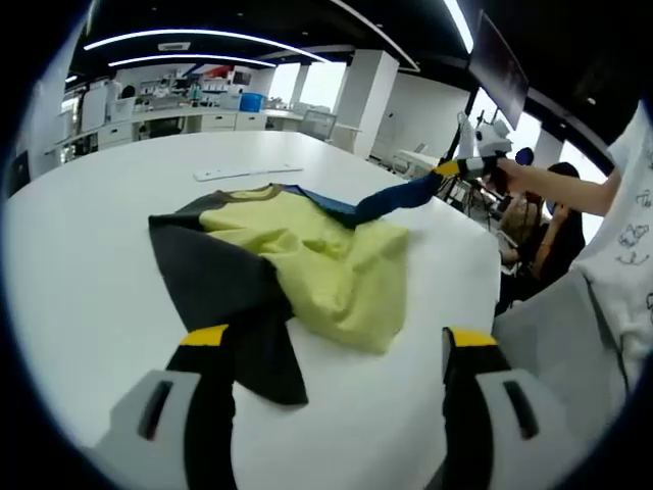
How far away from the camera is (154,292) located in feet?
0.545

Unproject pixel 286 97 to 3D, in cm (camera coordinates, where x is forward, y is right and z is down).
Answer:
(566.1, -157.1, -454.4)

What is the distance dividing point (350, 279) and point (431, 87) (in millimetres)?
5509

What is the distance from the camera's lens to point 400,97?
4.241 m

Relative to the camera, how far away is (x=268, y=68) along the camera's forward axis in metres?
5.458

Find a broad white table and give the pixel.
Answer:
(92, 255)

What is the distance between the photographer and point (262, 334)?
0.170 meters

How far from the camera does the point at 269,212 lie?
34.1 cm

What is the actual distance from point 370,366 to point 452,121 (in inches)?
205.32

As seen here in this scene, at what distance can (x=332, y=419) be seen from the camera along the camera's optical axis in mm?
129

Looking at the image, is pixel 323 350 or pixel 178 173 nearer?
pixel 323 350

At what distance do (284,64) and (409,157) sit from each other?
6357 mm

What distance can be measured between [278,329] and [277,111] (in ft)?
11.674

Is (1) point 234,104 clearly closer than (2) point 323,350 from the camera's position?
No

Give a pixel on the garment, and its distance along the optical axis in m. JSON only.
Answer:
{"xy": [296, 255], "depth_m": 0.210}

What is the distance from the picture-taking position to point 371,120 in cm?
403.4

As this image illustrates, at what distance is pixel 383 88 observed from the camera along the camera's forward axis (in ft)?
11.882

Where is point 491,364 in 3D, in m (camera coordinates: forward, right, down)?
(0.061, 0.066, 0.053)

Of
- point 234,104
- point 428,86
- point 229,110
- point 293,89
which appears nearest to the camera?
point 229,110
